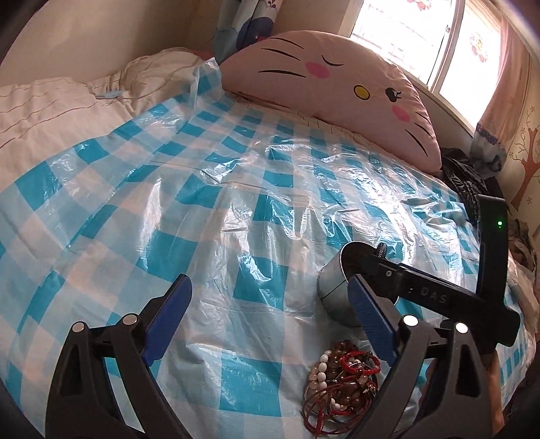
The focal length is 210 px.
Input: depth of the point at <341, 92>
Use a full sentence.
Output: Relative to the camera, the point at <341, 92> sits at a depth of 66.4 centimeters.
Input: From the camera, how far is the point at <424, 137>? Use a full sentence.
Output: From the viewpoint of this photo, the point at <424, 137> is 67.9 centimeters away.
Input: What's the depth of the point at <236, 46> in this frame? Use a full sentence.
Output: From the viewpoint of this photo, the point at <236, 46> is 62.1 centimeters away.
